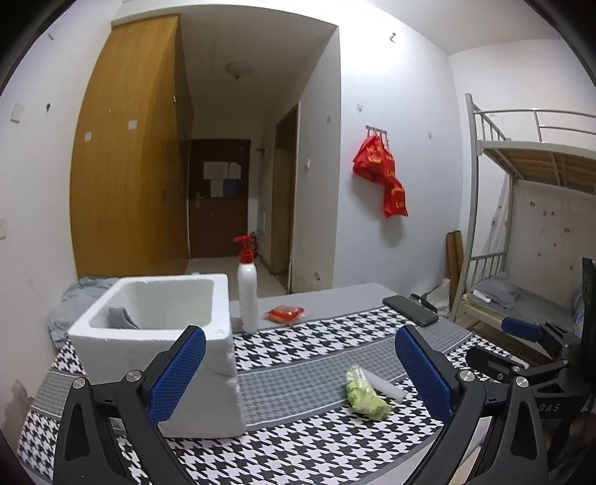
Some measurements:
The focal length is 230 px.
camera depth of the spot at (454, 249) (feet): 6.6
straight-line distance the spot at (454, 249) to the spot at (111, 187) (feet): 9.8
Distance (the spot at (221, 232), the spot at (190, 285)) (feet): 12.2
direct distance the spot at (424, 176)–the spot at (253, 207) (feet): 9.5
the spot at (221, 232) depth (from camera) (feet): 12.4
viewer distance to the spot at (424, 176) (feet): 5.6
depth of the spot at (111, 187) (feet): 3.3
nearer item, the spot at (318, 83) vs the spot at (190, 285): spot at (190, 285)
